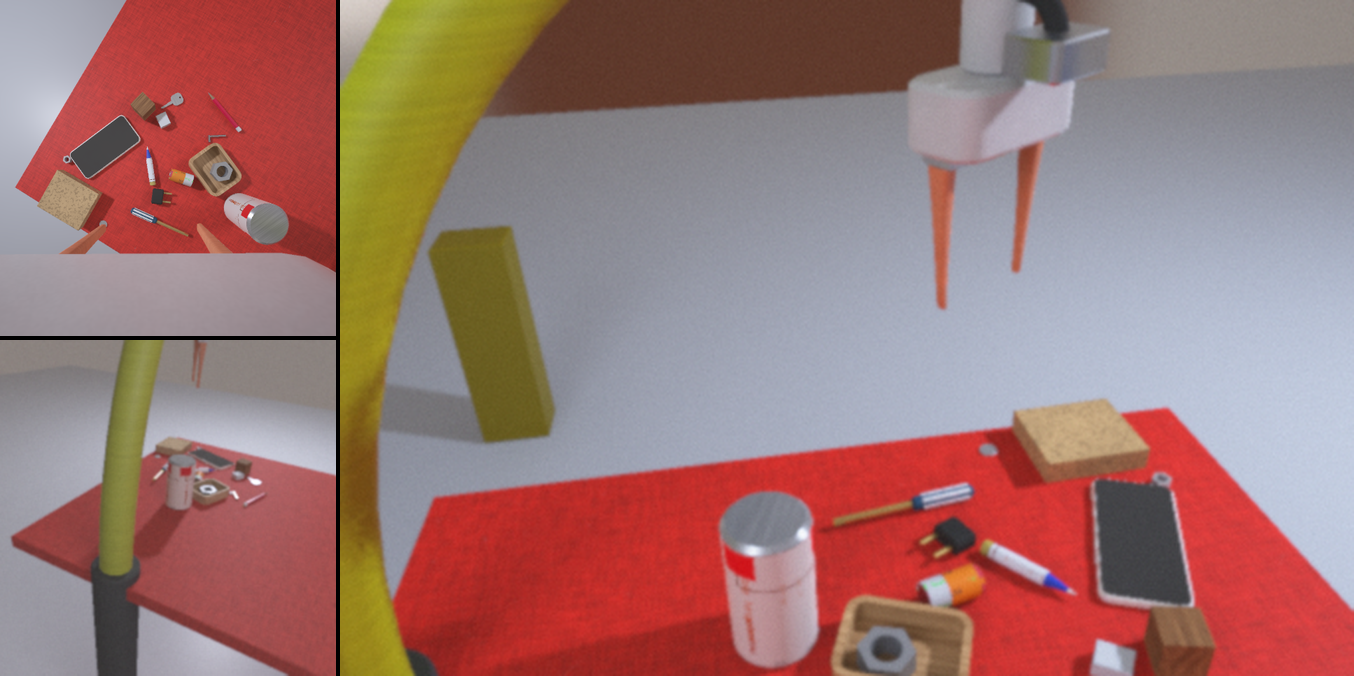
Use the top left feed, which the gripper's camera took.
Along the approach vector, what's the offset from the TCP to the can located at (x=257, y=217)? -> Around 13 centimeters
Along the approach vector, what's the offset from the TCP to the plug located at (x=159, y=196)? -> Around 24 centimeters
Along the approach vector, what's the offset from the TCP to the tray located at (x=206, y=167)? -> Around 25 centimeters
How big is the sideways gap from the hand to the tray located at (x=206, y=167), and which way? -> Right: 11 centimeters
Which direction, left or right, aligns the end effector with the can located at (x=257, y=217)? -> Right
